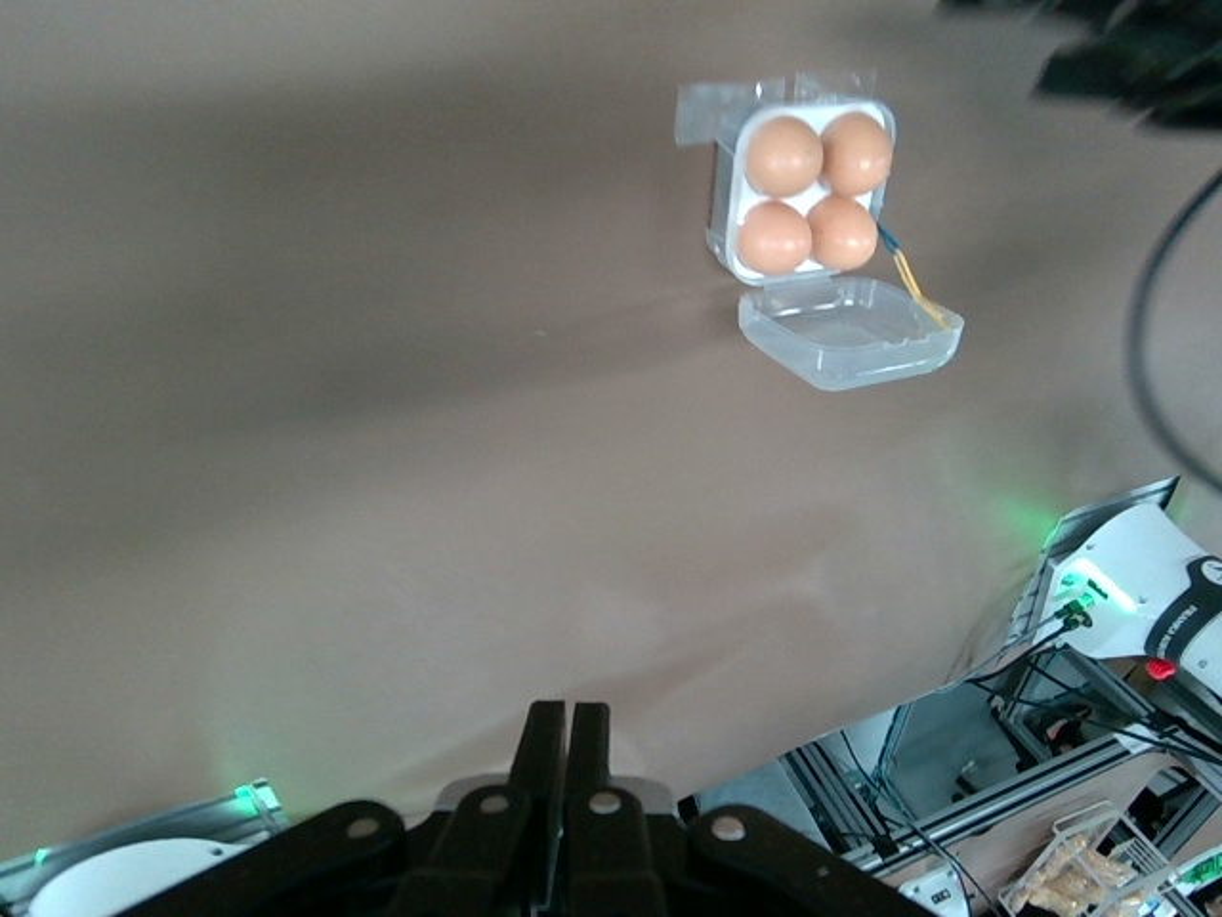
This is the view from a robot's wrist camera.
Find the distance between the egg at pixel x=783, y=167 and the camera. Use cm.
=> 41.3 centimeters
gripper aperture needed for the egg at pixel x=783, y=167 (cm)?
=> 4.3 centimeters
